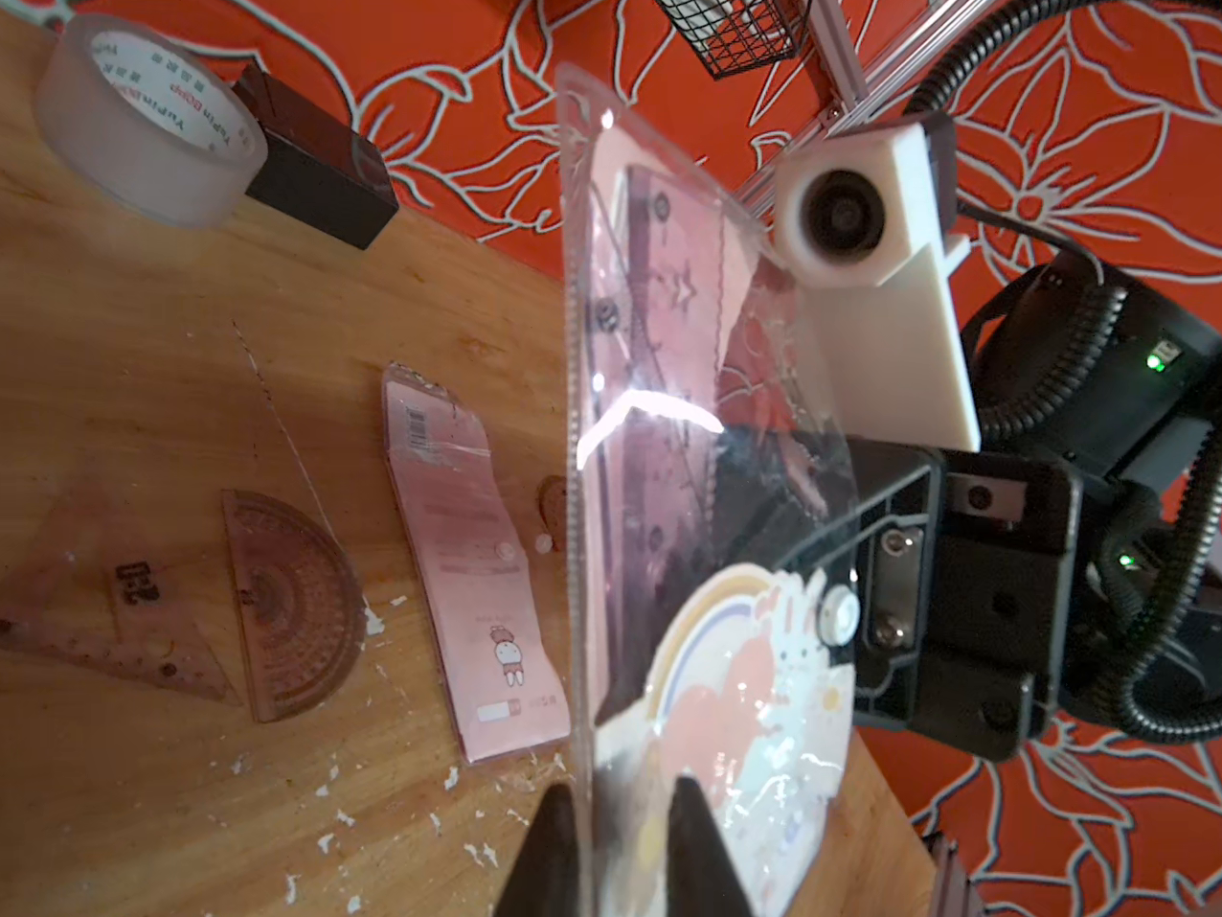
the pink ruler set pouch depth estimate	34.1 centimetres
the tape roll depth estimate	31.8 centimetres
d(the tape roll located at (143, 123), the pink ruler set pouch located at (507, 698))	32.7 centimetres
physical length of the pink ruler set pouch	22.3 centimetres
